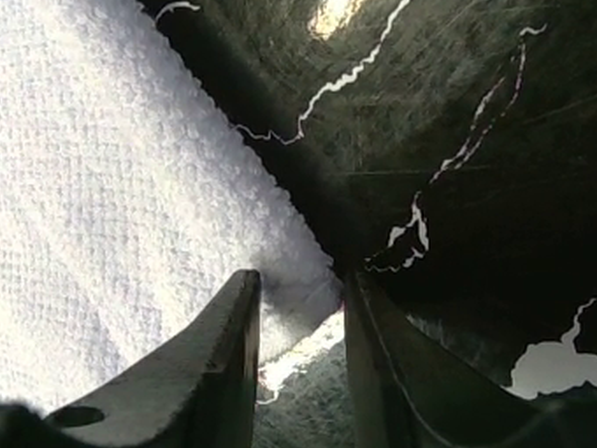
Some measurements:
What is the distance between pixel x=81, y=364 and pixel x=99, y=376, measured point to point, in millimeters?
9mm
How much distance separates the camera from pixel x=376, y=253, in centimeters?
14.6cm
